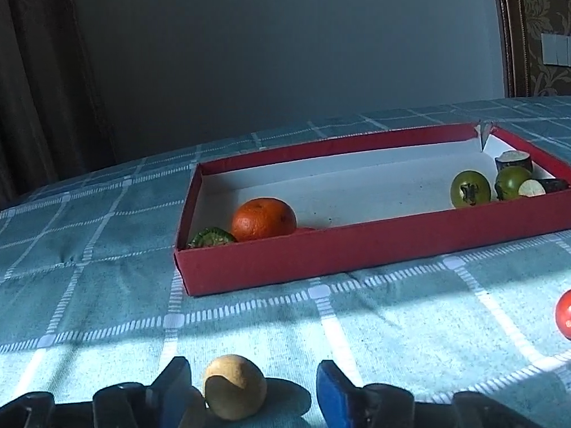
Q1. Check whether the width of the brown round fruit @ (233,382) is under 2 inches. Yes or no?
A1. yes

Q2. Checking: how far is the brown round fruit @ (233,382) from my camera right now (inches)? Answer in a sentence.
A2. It's 6.4 inches away.

